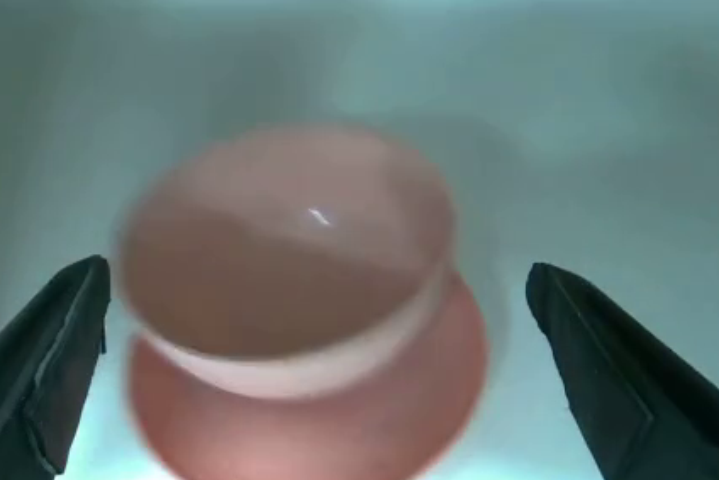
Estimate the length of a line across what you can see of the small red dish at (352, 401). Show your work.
Actual size ≈ 15.6 cm
Opposite edges: (149, 442), (484, 375)
Apparent size = √((484 − 149)² + (442 − 375)²) = 342 px
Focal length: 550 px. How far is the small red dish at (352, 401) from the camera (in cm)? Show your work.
Distance = focal length × actual size ÷ apparent size = 550 × 15.6 ÷ 342 = 25.1 cm
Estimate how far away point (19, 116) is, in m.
0.478
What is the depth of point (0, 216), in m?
0.400
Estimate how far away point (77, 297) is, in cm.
10.4
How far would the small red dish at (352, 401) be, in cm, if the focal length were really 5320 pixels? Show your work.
Distance = focal length × actual size ÷ apparent size = 5320 × 15.6 ÷ 342 = 242.7 cm
